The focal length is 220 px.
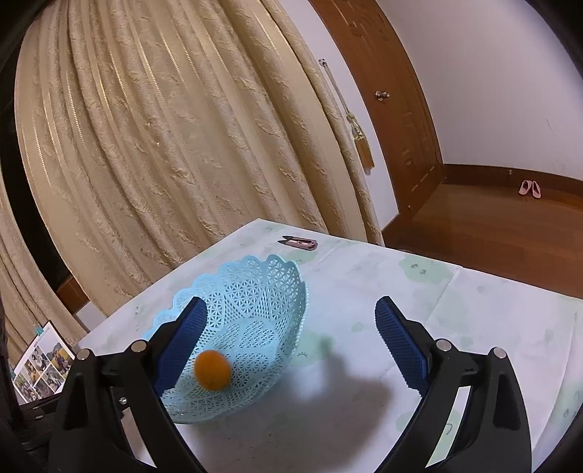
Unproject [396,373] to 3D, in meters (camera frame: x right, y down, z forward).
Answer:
(0.083, 0.104, 0.134)

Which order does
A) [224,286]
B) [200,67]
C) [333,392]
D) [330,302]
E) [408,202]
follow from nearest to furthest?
[333,392]
[330,302]
[224,286]
[200,67]
[408,202]

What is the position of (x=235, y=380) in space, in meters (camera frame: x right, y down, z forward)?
(-0.053, 0.141, 0.187)

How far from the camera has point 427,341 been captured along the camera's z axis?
7.0 centimetres

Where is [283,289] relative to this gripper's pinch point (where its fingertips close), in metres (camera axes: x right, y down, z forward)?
(-0.007, 0.020, 0.118)

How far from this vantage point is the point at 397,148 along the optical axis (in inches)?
53.73

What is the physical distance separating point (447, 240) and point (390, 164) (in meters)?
0.644

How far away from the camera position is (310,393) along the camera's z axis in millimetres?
152

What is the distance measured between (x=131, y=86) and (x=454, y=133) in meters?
2.404

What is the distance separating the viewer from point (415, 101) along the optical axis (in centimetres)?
145.4

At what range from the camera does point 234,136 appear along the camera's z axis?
0.696 meters

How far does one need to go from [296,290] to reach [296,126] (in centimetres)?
76.5

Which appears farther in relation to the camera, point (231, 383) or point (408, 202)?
point (408, 202)

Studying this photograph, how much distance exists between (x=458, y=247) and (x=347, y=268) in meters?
1.318

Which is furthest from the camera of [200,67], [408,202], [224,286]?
[408,202]

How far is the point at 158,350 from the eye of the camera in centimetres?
6.8

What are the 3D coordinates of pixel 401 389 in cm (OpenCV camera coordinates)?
(8.3, 11.1, 12.1)

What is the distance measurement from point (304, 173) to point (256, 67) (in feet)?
1.657

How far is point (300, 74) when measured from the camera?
2.389 feet

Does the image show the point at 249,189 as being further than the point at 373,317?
Yes

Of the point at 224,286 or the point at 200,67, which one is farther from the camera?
the point at 200,67

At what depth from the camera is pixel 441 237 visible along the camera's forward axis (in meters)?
1.276

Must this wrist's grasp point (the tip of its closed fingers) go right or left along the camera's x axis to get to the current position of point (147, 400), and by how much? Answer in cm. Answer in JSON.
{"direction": "left", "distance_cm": 4.1}

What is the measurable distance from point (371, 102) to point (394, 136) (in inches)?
12.49

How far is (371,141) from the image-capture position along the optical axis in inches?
47.53

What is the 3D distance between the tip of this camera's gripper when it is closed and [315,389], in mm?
93

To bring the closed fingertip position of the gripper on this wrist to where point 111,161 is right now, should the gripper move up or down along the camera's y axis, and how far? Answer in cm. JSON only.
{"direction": "up", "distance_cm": 26.2}
